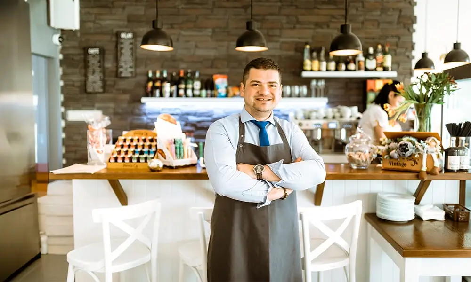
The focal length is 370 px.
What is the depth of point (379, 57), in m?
5.035
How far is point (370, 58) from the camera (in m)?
5.016
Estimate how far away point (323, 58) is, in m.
5.098
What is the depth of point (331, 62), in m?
5.031
